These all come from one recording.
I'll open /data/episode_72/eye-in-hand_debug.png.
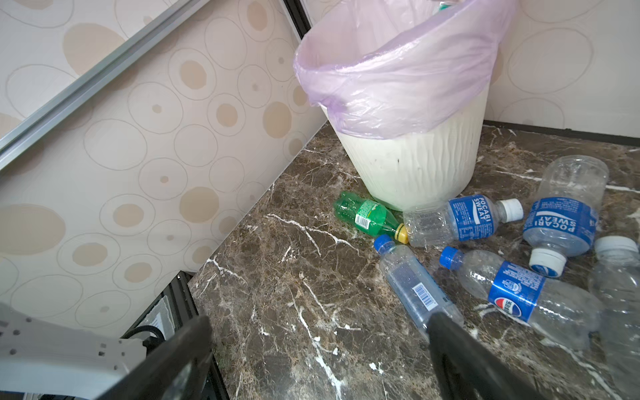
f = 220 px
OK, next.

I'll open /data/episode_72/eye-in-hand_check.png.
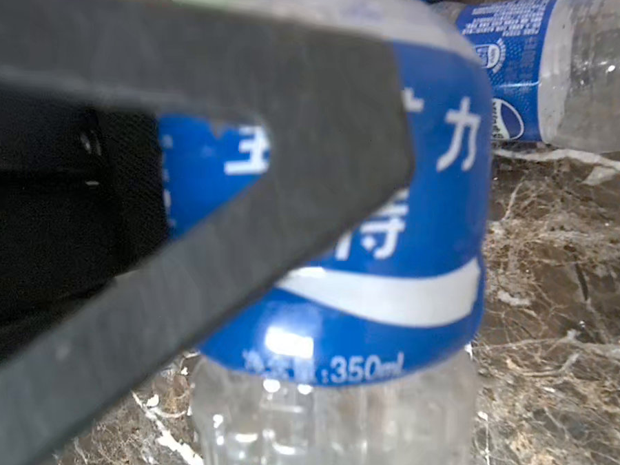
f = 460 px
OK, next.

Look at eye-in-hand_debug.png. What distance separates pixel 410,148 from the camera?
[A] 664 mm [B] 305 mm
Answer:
B
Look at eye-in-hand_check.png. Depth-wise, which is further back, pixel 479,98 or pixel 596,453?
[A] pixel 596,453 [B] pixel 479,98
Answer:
A
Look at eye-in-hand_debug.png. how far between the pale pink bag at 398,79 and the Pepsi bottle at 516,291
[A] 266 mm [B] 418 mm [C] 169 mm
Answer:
A
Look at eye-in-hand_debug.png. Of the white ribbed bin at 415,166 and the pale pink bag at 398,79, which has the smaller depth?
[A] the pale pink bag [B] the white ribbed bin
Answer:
A
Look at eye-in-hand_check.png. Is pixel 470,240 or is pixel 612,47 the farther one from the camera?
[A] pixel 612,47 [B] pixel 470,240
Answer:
A
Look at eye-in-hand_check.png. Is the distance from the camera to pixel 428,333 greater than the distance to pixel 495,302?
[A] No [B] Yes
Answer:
A
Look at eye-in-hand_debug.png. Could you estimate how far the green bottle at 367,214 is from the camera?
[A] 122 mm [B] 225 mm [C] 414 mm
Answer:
C
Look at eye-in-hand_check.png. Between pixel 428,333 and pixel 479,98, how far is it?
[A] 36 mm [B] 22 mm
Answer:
A
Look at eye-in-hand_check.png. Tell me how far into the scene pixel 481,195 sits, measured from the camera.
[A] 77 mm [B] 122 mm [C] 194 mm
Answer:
A
